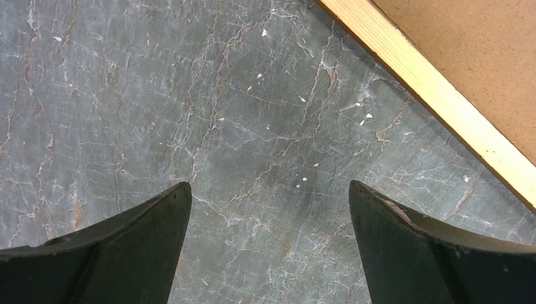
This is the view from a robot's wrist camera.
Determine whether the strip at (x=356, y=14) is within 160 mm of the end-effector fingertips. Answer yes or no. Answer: Yes.
